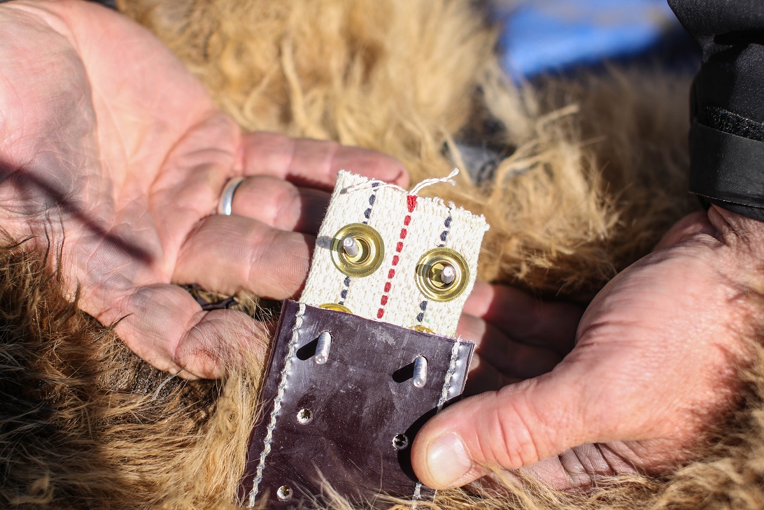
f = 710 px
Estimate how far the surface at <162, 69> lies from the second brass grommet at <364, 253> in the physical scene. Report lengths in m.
0.133 m
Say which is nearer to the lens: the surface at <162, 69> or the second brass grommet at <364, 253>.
the second brass grommet at <364, 253>
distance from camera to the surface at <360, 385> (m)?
0.216 m
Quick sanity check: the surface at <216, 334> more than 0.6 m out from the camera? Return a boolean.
false
